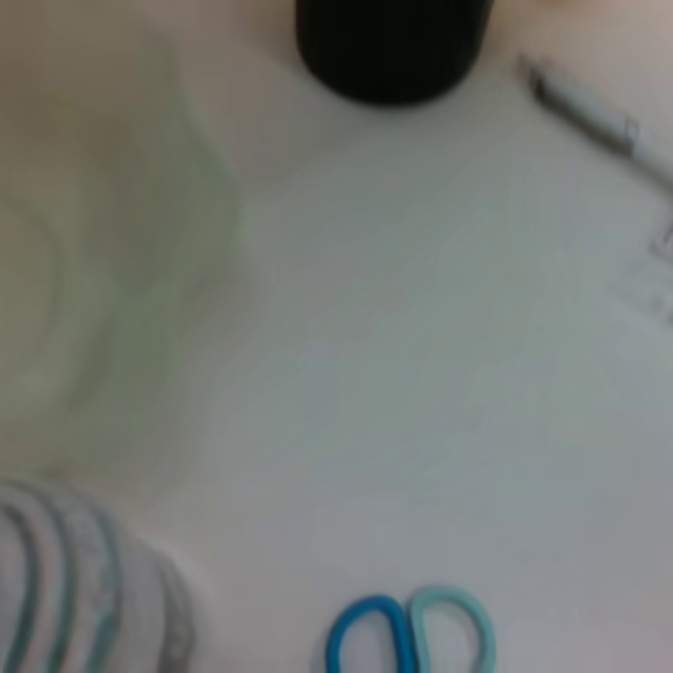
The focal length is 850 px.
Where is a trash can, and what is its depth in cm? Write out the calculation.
Position in the image: (386, 52)
Edge pixels: (300, 52), (477, 52)
Size in the image = 477 - 300 = 177 px
Real size ≈ 7.1 cm
Distance = focal length * real size / size in the image = 850 * 7.1 / 177 = 34.1 cm
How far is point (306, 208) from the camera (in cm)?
33.4
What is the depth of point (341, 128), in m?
0.350
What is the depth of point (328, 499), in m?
0.289
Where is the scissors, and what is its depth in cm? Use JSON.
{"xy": [408, 630], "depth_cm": 27.5}
